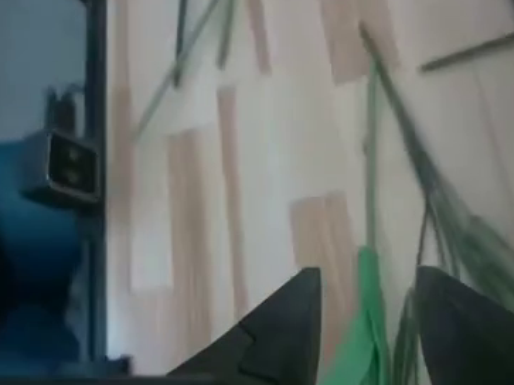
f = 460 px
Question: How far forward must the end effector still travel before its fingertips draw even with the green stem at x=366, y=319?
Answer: 12.7 cm forward.

